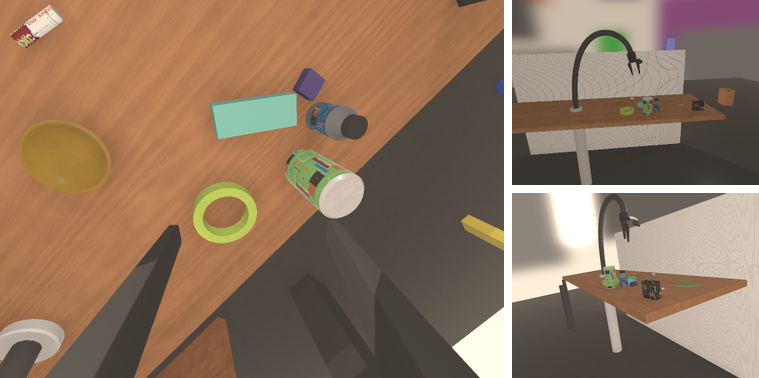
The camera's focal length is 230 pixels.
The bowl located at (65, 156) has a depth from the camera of 29.0 cm.
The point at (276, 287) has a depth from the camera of 160.5 cm.
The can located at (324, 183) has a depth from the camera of 28.3 cm.
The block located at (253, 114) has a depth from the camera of 30.2 cm.
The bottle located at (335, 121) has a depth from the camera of 29.6 cm.
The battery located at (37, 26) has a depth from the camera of 22.7 cm.
